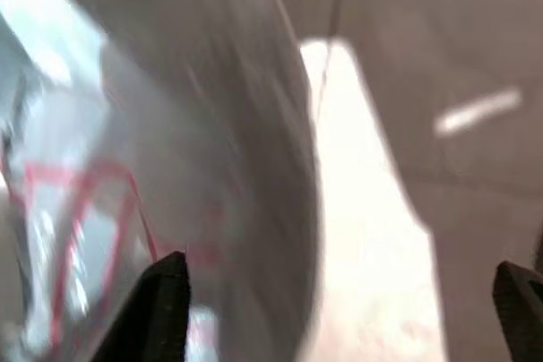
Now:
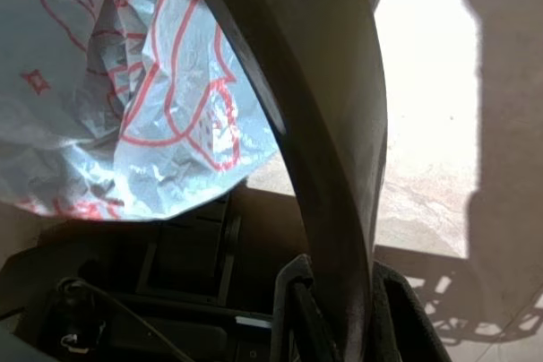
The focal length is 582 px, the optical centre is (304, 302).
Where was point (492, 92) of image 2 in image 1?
[450, 307]
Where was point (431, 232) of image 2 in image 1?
out of view
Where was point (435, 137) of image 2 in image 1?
[397, 351]
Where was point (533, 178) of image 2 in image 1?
out of view
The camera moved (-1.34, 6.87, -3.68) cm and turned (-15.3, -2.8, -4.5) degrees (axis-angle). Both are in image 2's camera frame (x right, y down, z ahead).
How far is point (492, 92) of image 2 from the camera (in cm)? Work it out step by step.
Match in image 1: (450, 307)
Lens distortion: small
With the camera's turn undone = (450, 307) rotated by (15.3, 2.8, 4.5) degrees = (491, 161)
Shift in y = 161 - 92 = 69 px
Pixels from centre = 161 - 302 = -141 px
Depth = (focal length * move down - pixels from centre * move ahead) / shift = (582 * 6.87 - (-141) * (-3.68)) / 69 = (3998.34 - 518.88) / 69 = 3479.46 / 69 = 50.4 cm
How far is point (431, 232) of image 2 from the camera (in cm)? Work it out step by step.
Match in image 1: out of view, so can't triangulate
Depth: about 64.5 cm
